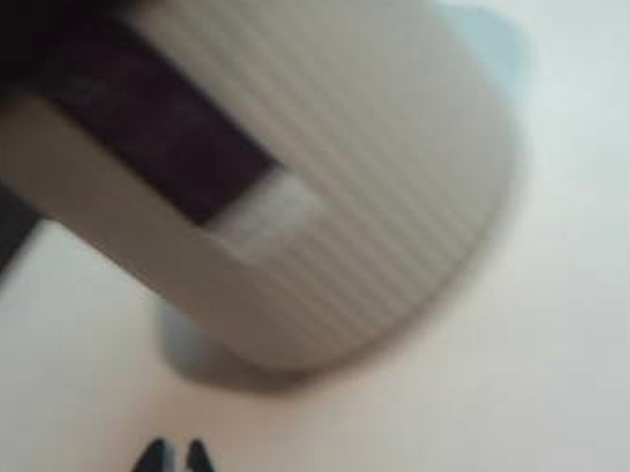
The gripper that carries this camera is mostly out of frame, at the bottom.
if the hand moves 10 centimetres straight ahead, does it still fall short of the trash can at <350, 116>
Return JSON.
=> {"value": true}
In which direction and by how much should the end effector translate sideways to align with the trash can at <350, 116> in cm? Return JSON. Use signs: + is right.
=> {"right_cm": 4.3}
